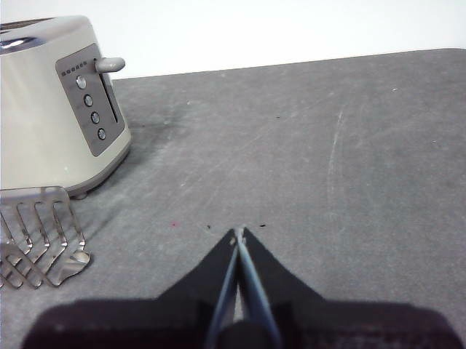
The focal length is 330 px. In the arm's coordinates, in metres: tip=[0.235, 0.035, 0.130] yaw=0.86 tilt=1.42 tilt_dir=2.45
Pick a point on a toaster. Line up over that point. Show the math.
Toaster: pixel (67, 136)
Going straight down, the gripper lands: below the picture
Error right in the picture: about -0.184 m
Error up in the picture: about 0.224 m
Picture right, in the arm's axes = (cos(yaw), sin(yaw)) = (cos(0.86), sin(0.86)) = (0.652, 0.758)
Picture up, in the arm's axes = (-sin(yaw), cos(yaw)) = (-0.758, 0.652)
Move = error right * picture right + error up * picture up = -0.184 * (0.652, 0.758) + 0.224 * (-0.758, 0.652) = (-0.290, 0.007) m
Target = tip + move = (0.235, 0.035) + (-0.290, 0.007) = (-0.055, 0.042) m
Length of the move = sqrt((-0.290)^2 + 0.007^2) = 0.290 m
Lined up before the move (within 0.02 m)? 0.290 >= 0.02, so no
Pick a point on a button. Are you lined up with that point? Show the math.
Button: pixel (80, 80)
Going straight down, the gripper lands: below the picture
Error right in the picture: about -0.170 m
Error up in the picture: about 0.262 m
Picture right, in the arm's axes = (cos(yaw), sin(yaw)) = (cos(0.86), sin(0.86)) = (0.652, 0.758)
Picture up, in the arm's axes = (-sin(yaw), cos(yaw)) = (-0.758, 0.652)
Move = error right * picture right + error up * picture up = -0.170 * (0.652, 0.758) + 0.262 * (-0.758, 0.652) = (-0.309, 0.042) m
Target = tip + move = (0.235, 0.035) + (-0.309, 0.042) = (-0.074, 0.077) m
Length of the move = sqrt((-0.309)^2 + 0.042^2) = 0.312 m
Lined up (within 0.02 m)? 0.312 >= 0.02, so no
